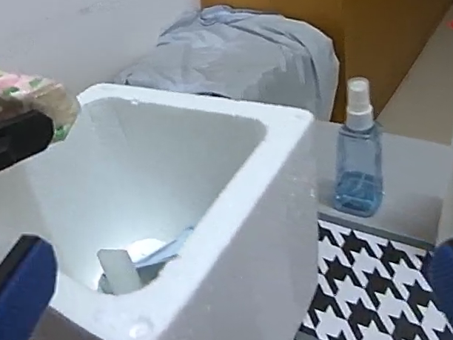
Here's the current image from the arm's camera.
Give me the depth of the blue spray bottle at [359, 154]. Answer in a sentence. -> From the viewpoint of this photo, the blue spray bottle at [359, 154] is 38.0 cm away.
the depth at the box at [242, 272]? Answer in a sentence. -> Along the camera's viewing axis, the box at [242, 272] is 20.1 cm out.
With the gripper opened to 2 cm, will the blue spray bottle at [359, 154] fit between the fingers? True or false? -> False
what is distance between the pack at [6, 99] and the blue spray bottle at [359, 154]
Answer in a sentence. -> The distance separating the pack at [6, 99] and the blue spray bottle at [359, 154] is roughly 29.0 cm.
